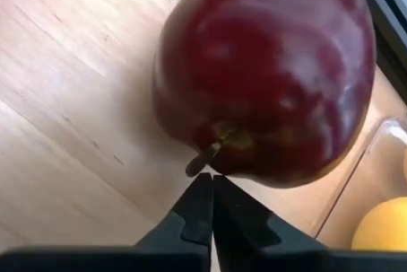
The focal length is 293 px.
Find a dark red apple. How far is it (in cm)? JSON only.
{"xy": [266, 71], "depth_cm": 7.8}
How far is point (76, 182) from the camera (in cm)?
11.0
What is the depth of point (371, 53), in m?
0.085
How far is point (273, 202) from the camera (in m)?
0.146
